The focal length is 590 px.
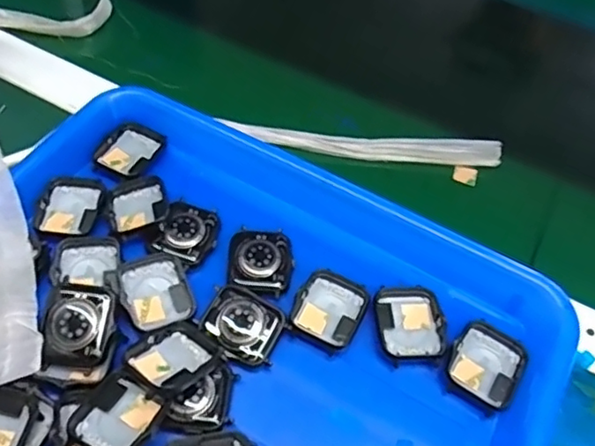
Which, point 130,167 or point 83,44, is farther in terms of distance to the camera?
point 83,44

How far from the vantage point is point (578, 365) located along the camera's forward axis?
0.348 metres

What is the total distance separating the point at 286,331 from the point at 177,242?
84 millimetres

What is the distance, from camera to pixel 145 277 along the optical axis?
0.341m

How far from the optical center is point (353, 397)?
1.063 ft

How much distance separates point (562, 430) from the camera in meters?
0.322

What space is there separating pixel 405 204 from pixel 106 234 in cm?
20.5

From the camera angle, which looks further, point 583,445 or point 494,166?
point 494,166

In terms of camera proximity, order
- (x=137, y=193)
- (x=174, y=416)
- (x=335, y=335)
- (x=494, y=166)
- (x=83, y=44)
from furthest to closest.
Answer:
(x=83, y=44)
(x=494, y=166)
(x=137, y=193)
(x=335, y=335)
(x=174, y=416)

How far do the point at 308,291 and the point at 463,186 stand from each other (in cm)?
14.9

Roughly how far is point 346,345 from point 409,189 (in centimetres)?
14.1

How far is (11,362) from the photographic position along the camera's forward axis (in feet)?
0.889

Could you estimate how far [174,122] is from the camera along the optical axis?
39.8 centimetres

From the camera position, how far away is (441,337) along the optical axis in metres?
0.339

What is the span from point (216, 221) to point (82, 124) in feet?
0.364

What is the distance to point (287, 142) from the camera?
0.424 meters

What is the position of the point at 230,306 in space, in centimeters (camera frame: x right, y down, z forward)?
(-3.7, 4.6, 32.8)

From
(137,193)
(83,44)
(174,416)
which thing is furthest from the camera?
(83,44)

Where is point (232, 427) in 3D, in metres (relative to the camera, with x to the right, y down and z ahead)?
(-0.033, 0.103, 0.303)

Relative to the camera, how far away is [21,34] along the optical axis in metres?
0.472

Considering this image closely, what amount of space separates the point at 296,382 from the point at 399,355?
58 millimetres

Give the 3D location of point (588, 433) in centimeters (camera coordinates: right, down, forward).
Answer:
(15.5, 11.2, 32.5)

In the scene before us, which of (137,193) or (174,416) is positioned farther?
(137,193)
